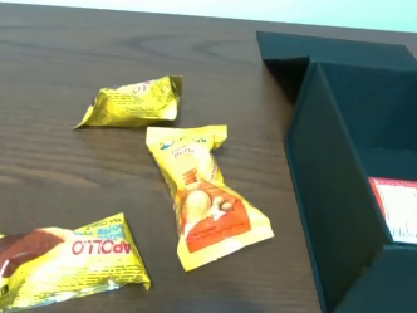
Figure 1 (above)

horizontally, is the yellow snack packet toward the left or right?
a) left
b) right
a
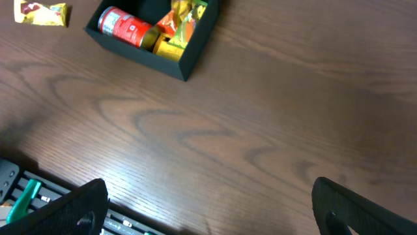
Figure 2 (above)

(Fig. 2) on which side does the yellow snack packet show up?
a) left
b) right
a
